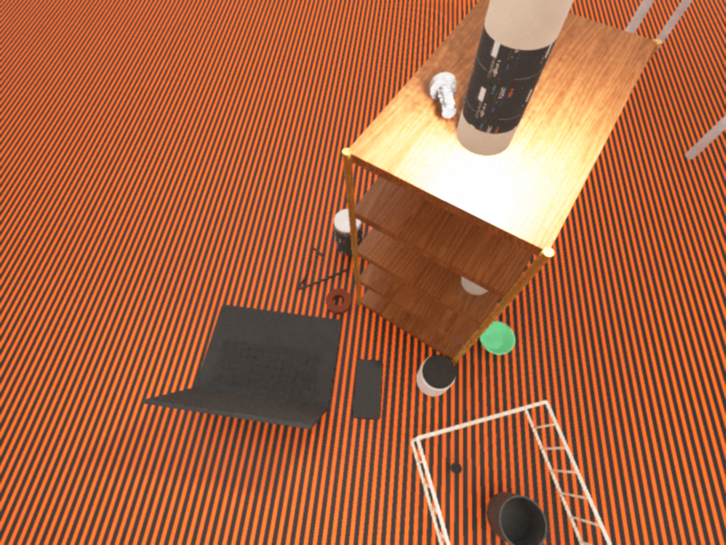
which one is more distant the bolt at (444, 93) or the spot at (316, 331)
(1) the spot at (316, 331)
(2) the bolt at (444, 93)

(1) the spot at (316, 331)

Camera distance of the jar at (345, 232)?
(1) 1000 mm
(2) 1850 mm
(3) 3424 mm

(1) 1000 mm

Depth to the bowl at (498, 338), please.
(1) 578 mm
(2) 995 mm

(2) 995 mm

